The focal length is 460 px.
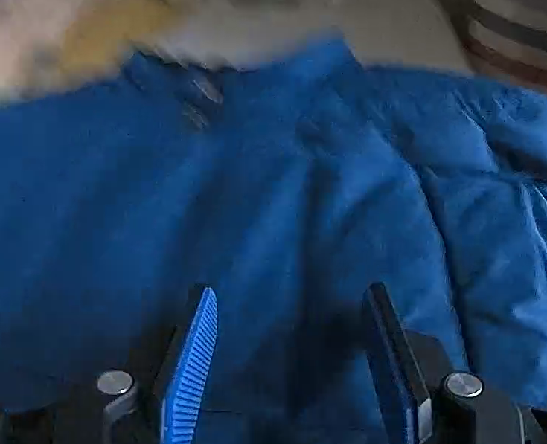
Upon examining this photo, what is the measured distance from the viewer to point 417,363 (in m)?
0.09

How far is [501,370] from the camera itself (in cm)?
13.1

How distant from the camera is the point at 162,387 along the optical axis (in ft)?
0.26

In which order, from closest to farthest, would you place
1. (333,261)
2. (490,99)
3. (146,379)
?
1. (146,379)
2. (333,261)
3. (490,99)

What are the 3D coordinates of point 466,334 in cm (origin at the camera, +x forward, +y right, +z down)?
(14.9, 6.8, 4.1)

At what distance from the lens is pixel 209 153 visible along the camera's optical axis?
0.795 ft

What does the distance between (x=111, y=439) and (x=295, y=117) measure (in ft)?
0.77

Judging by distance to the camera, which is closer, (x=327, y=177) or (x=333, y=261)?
(x=333, y=261)

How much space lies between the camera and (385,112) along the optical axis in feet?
0.89

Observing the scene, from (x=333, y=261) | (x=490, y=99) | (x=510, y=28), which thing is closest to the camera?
(x=333, y=261)

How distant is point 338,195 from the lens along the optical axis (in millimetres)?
205

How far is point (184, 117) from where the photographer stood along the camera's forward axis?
293 millimetres

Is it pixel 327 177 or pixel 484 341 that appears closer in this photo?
pixel 484 341

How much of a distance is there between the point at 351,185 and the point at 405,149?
0.04 m

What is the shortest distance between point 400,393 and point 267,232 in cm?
12.4

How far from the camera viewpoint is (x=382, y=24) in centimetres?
74.1

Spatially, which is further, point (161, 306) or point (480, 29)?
point (480, 29)

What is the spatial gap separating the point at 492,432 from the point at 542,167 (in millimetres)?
179

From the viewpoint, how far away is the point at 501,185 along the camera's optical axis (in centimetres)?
18.9

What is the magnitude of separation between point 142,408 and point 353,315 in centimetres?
10.2

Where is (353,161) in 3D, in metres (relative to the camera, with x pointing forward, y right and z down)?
(0.219, 0.039, -0.029)

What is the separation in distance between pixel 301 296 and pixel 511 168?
125 millimetres

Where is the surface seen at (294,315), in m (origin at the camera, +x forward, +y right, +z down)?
(0.173, 0.008, 0.036)
